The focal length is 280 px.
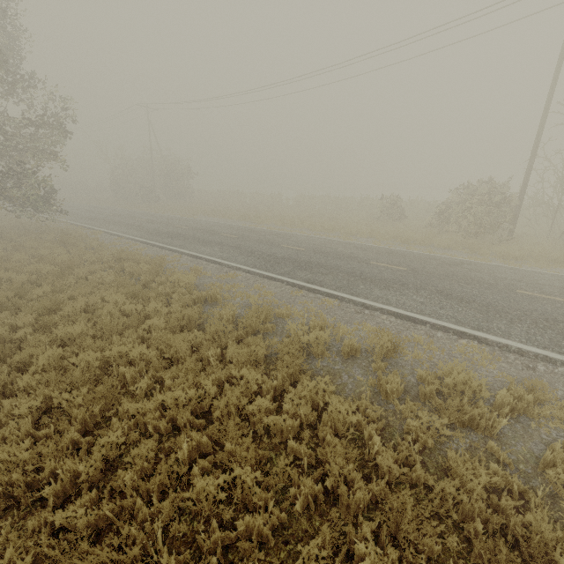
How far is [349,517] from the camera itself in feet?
11.7

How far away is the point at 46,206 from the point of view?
712 inches

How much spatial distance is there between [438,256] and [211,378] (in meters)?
12.5

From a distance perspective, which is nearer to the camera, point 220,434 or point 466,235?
point 220,434

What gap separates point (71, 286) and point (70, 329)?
12.9 feet

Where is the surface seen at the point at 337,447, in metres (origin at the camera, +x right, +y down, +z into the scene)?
(0.78, 2.33, 3.97)

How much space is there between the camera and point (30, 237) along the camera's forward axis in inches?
640

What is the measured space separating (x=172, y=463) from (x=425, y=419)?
3763 mm

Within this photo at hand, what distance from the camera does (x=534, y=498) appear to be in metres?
3.53

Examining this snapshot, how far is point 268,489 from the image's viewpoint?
12.9ft

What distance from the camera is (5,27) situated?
1320cm

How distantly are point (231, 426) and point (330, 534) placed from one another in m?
1.90

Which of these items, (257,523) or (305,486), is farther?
(305,486)

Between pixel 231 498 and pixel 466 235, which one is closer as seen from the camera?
pixel 231 498

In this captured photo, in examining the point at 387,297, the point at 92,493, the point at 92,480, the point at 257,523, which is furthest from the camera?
the point at 387,297

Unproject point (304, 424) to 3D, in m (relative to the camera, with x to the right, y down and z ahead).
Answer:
(0.38, 2.42, 4.80)

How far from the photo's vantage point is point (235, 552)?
3275 millimetres

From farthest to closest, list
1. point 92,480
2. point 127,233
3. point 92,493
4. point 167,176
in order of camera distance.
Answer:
1. point 167,176
2. point 127,233
3. point 92,480
4. point 92,493

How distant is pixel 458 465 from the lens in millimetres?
3691

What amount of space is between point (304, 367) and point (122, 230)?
1904 centimetres

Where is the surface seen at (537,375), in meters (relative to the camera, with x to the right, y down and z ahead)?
(5.25, 1.93, 5.80)
